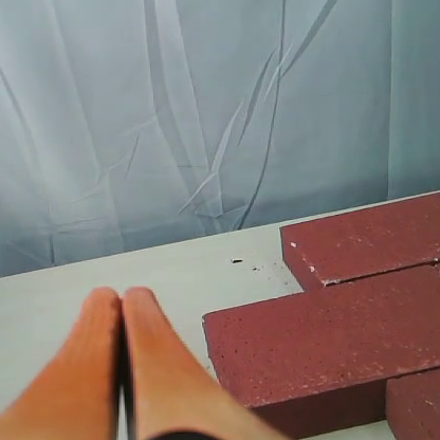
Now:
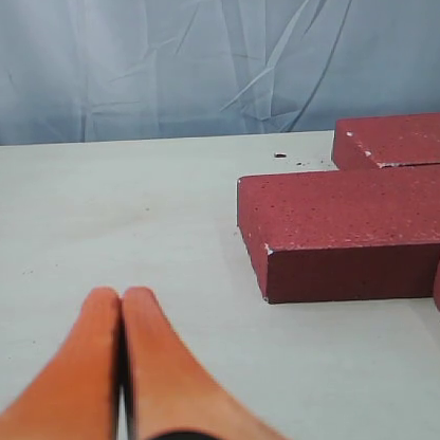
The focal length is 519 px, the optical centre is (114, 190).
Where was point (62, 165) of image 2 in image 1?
[37, 301]
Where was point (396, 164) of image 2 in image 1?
[337, 280]
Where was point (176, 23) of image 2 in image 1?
[123, 147]
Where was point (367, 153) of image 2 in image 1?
[312, 269]
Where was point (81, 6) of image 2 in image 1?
[34, 145]
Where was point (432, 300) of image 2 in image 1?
[386, 424]
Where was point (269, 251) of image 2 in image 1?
hidden
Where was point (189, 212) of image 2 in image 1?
hidden
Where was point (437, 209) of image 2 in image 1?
[377, 337]
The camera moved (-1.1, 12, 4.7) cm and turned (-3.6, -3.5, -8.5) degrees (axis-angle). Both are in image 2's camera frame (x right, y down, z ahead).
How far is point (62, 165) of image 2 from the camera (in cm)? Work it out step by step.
In image 1: (37, 301)
Lens distortion: small
Without the rotation = (37, 301) rotated by (3.6, 3.5, 8.5) degrees = (57, 257)
Parallax in y = 257 - 165 = 92 px
Pixels from centre = 257 - 190 = 67 px
Depth = (focal length × move down - pixels from centre × move ahead) / parallax = (519 × 12 - 67 × 4.7) / 92 = (6228 - 314.9) / 92 = 5913.1 / 92 = 64.3 cm
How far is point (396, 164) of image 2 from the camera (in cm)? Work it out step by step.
In image 1: (337, 280)
Lens distortion: small
Without the rotation = (337, 280) rotated by (3.6, 3.5, 8.5) degrees = (359, 284)
Parallax in y = 284 - 164 = 120 px
Pixels from centre = 284 - 190 = 94 px
Depth = (focal length × move down - pixels from centre × move ahead) / parallax = (519 × 12 - 94 × 4.7) / 120 = (6228 - 441.8) / 120 = 5786.2 / 120 = 48.2 cm
